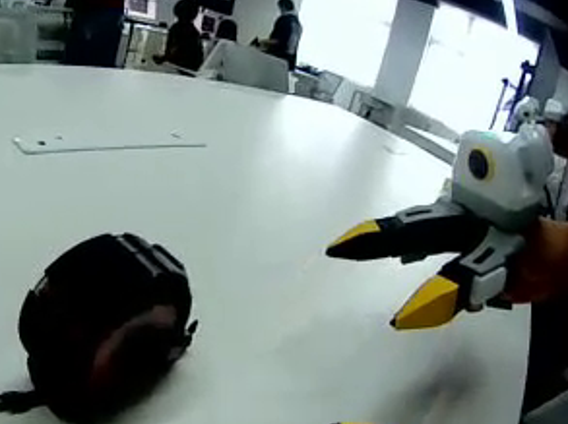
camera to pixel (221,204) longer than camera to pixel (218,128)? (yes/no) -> no
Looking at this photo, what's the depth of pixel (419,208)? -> about 0.337 m
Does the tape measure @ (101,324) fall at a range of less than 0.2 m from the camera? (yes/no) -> yes
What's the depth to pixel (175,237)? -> about 0.357 m
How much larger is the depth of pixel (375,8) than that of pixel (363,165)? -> about 4.784 m
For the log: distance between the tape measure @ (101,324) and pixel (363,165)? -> about 0.879 m
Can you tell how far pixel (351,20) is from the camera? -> about 5.988 m
